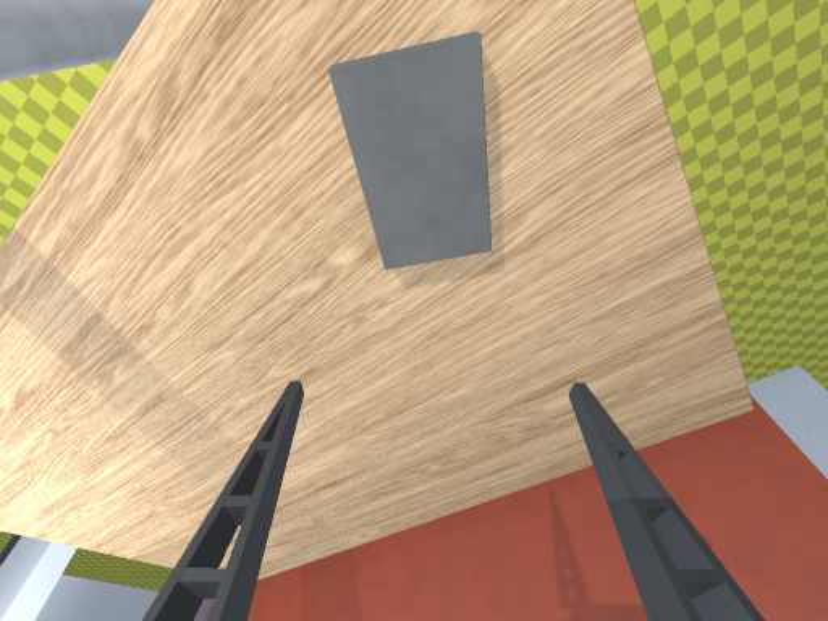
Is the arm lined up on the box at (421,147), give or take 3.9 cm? yes
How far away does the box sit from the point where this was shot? About 30 cm from the camera.
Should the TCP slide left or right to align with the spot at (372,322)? I'd say left.
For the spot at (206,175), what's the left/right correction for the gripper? Just about 20 cm to the left.
